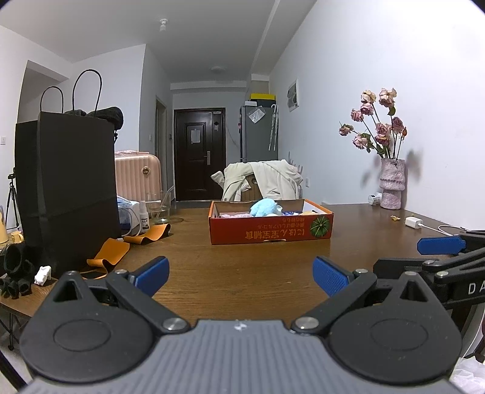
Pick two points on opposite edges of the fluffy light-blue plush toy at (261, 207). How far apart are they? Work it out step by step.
True size ≈ 8.3 cm
Opposite edges: (250, 210), (276, 204)
Size in the image = sqrt((276 - 250)^2 + (210 - 204)^2) = 27 px
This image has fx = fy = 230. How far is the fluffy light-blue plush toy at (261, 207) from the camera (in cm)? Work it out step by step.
Depth = focal length * true size / size in the image = 230 * 8.3 / 27 = 70.7 cm
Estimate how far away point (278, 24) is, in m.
2.034
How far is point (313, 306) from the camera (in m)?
0.305
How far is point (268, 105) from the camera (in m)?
3.317
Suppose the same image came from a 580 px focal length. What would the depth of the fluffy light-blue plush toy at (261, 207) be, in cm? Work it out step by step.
Depth = focal length * true size / size in the image = 580 * 8.3 / 27 = 178.3 cm
